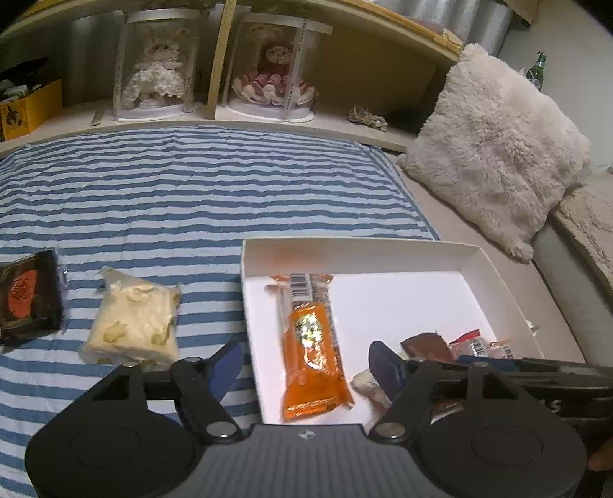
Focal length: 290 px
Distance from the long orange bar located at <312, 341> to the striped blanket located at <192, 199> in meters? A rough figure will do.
0.22 m.
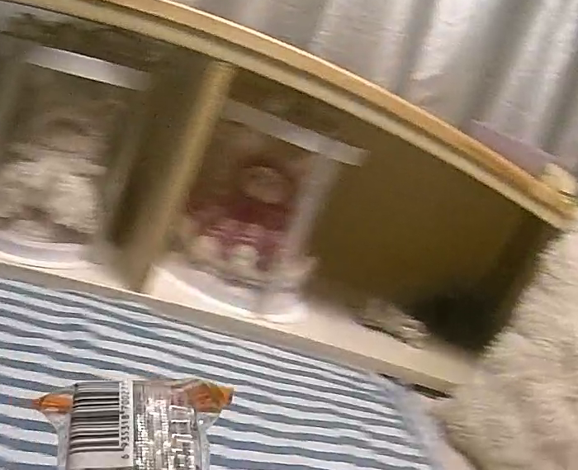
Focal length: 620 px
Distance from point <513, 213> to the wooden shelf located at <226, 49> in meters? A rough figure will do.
0.66 m.
